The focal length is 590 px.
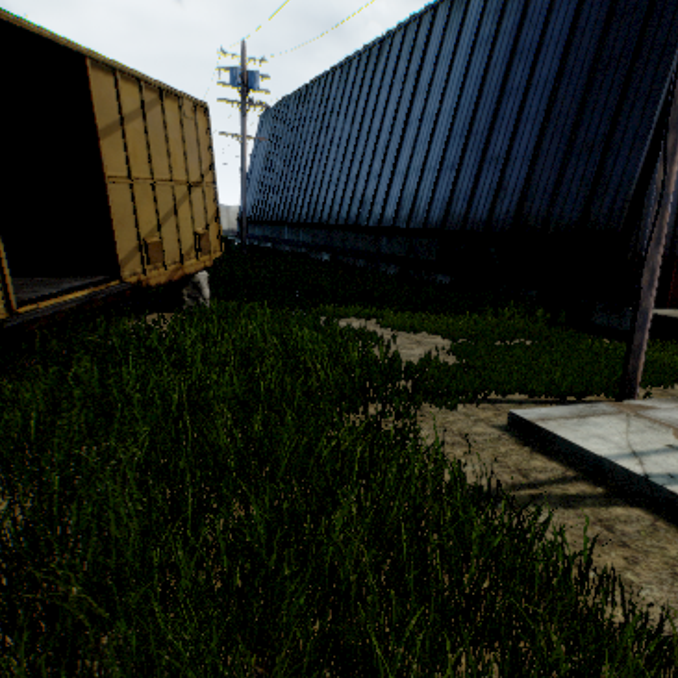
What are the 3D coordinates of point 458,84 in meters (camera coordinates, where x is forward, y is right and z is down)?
(22.96, 4.66, -9.50)

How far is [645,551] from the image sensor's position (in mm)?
3607

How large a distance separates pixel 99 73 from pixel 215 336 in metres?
4.27

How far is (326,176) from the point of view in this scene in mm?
35658

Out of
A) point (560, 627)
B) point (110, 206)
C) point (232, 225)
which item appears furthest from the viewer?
point (232, 225)

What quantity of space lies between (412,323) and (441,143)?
1359cm

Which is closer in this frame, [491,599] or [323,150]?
[491,599]

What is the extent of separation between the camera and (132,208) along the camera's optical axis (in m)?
10.3

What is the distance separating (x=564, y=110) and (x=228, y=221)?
6126cm

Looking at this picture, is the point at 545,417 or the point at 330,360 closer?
the point at 545,417

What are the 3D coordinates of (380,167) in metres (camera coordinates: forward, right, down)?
(28.11, 2.12, -7.75)

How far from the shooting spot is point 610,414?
616 cm

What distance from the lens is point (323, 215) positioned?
3485 cm

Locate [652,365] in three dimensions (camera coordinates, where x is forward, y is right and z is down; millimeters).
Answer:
(9200, 5212, 442)

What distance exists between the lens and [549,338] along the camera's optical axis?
11530 mm

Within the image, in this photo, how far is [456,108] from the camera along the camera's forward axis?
22.6 m

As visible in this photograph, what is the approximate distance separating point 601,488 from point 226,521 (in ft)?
10.2

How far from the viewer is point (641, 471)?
14.9ft

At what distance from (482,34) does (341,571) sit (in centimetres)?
2321

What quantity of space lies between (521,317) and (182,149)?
8.08m

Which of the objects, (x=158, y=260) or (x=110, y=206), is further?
(x=158, y=260)

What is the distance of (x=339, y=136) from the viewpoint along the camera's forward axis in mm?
34611

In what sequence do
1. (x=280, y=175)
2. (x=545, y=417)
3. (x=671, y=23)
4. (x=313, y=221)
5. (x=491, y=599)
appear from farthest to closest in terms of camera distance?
(x=280, y=175) > (x=313, y=221) > (x=671, y=23) > (x=545, y=417) > (x=491, y=599)
